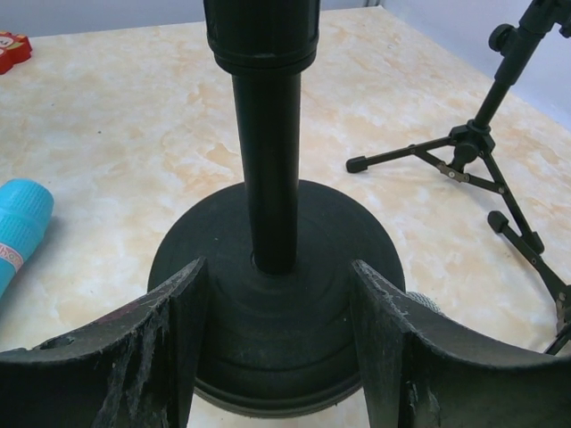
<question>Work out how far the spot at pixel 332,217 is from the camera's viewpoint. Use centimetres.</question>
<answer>It's roughly 16.8 cm from the lens.</answer>
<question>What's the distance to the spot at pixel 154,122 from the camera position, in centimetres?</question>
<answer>Close to 43.1 cm.</answer>
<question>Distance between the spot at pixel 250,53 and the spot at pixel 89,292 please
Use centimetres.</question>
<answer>Close to 26.1 cm.</answer>
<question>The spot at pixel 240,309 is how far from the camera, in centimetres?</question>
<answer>Somewhere near 13.8 cm.</answer>
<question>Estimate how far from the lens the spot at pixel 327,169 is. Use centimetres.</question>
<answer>Estimated at 41.0 cm.</answer>
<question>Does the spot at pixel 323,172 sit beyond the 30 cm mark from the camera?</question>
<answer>Yep.</answer>
